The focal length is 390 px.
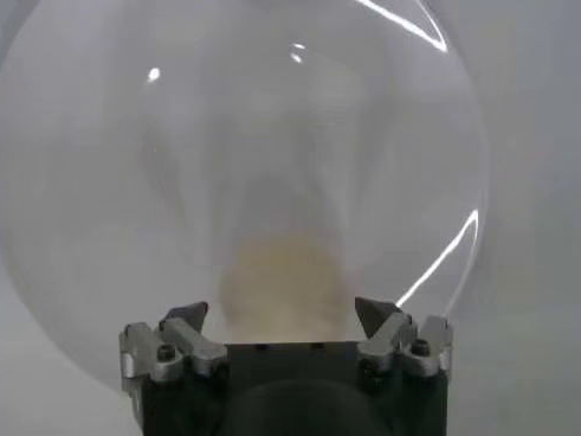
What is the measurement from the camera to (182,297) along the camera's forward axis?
9.98 inches

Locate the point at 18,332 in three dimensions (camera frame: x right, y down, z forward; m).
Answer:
(-0.176, 0.074, 0.240)

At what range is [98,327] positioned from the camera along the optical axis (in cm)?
24.1

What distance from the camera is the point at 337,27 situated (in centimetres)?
27.2

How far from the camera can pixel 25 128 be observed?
0.757 ft

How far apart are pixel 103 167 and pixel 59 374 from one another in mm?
137

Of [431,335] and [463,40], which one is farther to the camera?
[463,40]

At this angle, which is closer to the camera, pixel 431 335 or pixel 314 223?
pixel 431 335

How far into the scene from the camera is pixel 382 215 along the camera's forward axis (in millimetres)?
275

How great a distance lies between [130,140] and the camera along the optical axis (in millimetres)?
252

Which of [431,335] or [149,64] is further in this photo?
[149,64]

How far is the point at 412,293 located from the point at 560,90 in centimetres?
19.4

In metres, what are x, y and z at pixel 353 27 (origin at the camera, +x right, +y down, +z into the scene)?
(0.043, -0.130, 0.271)

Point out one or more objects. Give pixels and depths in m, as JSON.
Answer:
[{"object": "bun", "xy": [276, 279], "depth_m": 0.264}]

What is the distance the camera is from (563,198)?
30.0cm

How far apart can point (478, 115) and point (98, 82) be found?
0.832 ft

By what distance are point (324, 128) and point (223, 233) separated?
0.331 feet

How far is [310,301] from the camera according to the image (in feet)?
0.871
